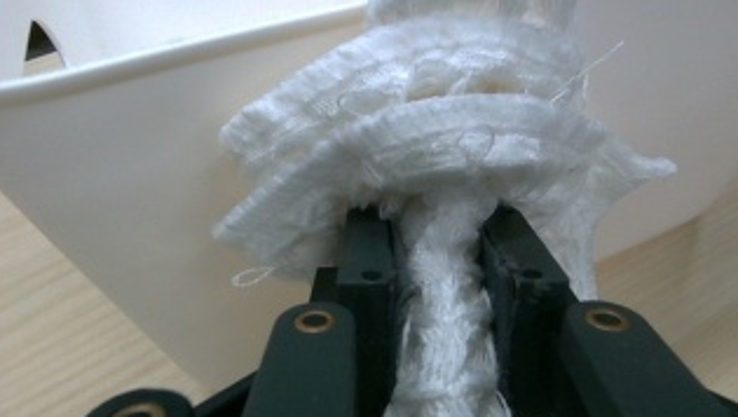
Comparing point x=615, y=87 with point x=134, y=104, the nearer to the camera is point x=134, y=104.
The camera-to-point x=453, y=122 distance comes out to 8.4 cm.
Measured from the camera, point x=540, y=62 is 8.9 cm away.
